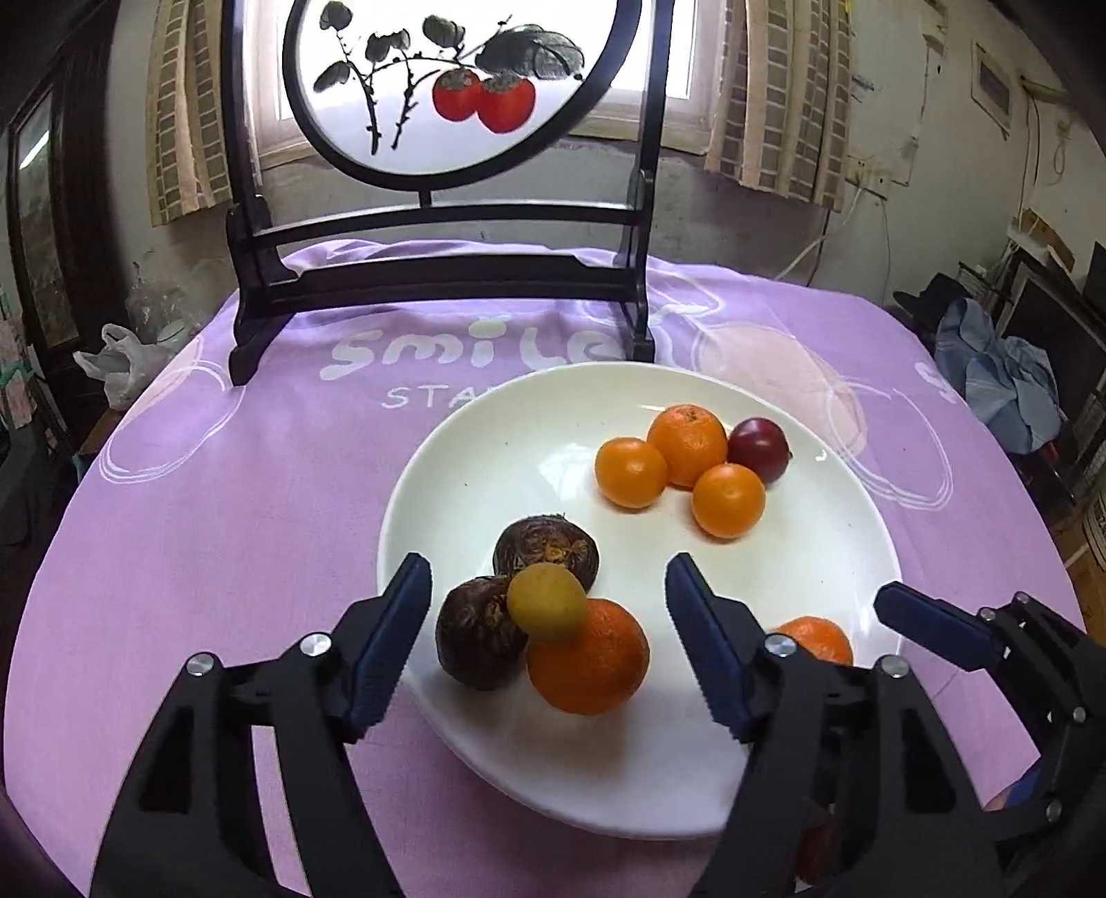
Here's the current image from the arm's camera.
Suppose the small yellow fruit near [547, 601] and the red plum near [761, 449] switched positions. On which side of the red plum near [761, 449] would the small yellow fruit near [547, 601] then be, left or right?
Right.
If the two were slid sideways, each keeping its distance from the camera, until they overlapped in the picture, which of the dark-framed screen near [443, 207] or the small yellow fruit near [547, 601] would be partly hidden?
The dark-framed screen.
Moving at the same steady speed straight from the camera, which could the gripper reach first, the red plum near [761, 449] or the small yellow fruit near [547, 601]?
The small yellow fruit.
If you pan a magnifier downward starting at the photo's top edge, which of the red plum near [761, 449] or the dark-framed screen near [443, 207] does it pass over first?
The dark-framed screen.
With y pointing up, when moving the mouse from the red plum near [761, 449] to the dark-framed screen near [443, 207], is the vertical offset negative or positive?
Positive.
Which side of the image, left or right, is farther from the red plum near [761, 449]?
Left.
